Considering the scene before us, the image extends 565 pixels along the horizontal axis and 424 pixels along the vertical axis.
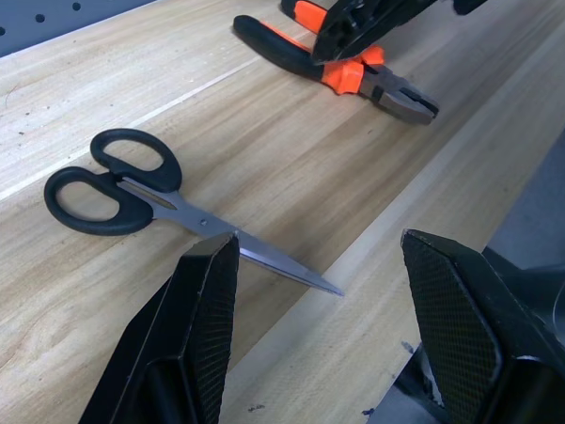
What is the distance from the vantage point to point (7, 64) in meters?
0.23

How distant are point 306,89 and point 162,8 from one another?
0.14 metres

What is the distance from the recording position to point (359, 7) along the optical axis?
0.19 m

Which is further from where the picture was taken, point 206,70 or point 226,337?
point 206,70

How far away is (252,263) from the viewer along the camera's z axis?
0.18 meters

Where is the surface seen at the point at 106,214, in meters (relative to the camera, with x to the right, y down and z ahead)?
(-0.086, 0.001, 0.182)

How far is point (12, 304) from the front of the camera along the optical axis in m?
0.15

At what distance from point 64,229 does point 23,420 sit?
0.08 m

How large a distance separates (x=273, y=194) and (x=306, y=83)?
0.10 meters

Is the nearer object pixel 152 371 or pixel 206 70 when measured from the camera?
pixel 152 371

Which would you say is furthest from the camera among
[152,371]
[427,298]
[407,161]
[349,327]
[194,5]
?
[194,5]

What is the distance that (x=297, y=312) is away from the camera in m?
0.17

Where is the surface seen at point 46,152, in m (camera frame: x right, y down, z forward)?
(-0.127, -0.032, 0.198)

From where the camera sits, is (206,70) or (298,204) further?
(206,70)

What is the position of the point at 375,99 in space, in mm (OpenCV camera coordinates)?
(61, -74, 242)

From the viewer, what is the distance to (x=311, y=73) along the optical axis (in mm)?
245

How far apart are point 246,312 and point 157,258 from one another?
49 mm

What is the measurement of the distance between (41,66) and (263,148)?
15.5 centimetres

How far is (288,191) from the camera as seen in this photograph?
0.666ft

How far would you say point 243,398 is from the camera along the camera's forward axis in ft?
0.48

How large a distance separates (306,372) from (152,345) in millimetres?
106

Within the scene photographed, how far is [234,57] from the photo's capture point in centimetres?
26.0

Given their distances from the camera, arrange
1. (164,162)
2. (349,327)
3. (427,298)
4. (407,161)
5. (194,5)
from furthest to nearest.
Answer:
(194,5)
(407,161)
(164,162)
(349,327)
(427,298)
